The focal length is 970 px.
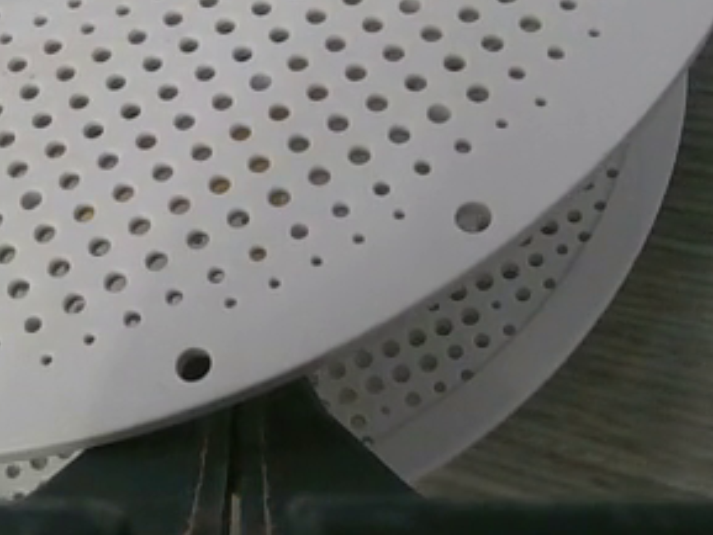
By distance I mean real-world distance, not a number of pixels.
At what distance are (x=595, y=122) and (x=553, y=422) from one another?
4.25 inches

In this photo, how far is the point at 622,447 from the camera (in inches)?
7.49

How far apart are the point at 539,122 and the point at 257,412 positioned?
4.3cm

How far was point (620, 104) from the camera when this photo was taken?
0.100m

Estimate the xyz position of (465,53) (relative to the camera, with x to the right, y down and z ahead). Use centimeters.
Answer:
(1.1, -2.3, 10.4)

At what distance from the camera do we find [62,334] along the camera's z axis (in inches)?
3.63

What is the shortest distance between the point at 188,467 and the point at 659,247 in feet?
0.434

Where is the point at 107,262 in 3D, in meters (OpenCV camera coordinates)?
(-0.025, -0.001, 0.095)

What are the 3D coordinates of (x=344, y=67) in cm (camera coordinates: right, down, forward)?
(-0.1, -2.2, 10.4)

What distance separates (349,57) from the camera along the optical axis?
0.105 meters

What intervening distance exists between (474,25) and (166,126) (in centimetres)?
3.5

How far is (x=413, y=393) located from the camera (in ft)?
0.546

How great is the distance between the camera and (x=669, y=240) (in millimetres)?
196

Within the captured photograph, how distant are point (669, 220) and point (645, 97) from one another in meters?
0.102

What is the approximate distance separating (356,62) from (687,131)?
116mm

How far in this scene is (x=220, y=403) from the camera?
8.9cm

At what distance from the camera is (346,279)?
0.303ft

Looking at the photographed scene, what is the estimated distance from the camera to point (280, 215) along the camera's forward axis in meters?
0.096
